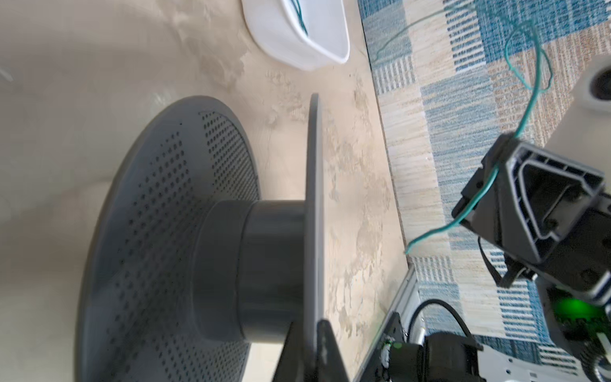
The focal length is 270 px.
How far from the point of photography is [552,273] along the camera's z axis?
16.1 centimetres

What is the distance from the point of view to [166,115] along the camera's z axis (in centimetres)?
10.7

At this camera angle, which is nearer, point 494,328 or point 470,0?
point 470,0

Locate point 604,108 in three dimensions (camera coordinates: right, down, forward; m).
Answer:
(0.198, -0.051, 0.169)

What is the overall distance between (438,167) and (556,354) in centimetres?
47.0

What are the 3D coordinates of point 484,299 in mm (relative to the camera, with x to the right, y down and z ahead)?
(451, 253, 663)

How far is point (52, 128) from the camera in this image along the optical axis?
0.522ft

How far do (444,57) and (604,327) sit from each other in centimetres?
58.1

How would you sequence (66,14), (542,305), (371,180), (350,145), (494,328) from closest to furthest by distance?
1. (66,14)
2. (542,305)
3. (350,145)
4. (371,180)
5. (494,328)

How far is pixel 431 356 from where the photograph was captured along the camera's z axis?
1.322 ft

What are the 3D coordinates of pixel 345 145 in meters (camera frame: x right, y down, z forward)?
(0.074, -0.079, 0.484)

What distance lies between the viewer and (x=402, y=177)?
726 millimetres

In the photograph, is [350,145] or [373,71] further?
[373,71]

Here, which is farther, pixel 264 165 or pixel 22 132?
pixel 264 165

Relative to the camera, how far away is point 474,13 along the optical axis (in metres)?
0.579

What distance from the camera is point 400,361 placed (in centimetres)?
43.9

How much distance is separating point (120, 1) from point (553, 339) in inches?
18.02

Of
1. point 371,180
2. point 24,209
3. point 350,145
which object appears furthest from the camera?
point 371,180

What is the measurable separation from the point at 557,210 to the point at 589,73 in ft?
0.307

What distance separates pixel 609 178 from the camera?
17.2 centimetres

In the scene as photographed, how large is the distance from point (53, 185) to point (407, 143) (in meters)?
0.699

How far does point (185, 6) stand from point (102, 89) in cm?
11.6

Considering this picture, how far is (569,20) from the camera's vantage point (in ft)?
1.625
